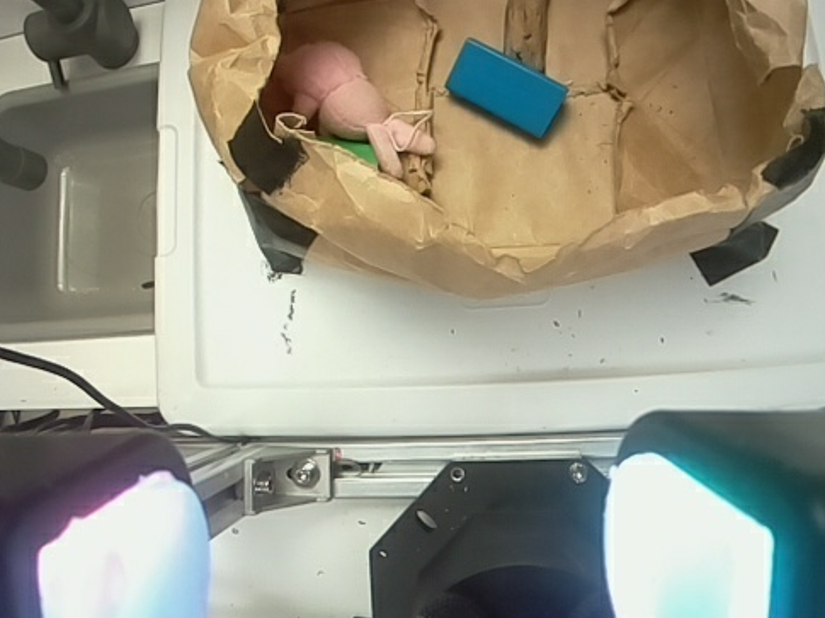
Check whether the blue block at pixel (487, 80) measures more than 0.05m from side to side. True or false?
false
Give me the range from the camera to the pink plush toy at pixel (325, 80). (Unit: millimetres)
297mm
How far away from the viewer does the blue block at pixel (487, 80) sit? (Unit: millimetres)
299mm
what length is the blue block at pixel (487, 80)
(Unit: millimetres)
61mm
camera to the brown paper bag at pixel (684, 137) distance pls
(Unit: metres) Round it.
0.29m
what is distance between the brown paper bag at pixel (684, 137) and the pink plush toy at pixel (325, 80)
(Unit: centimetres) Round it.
19cm
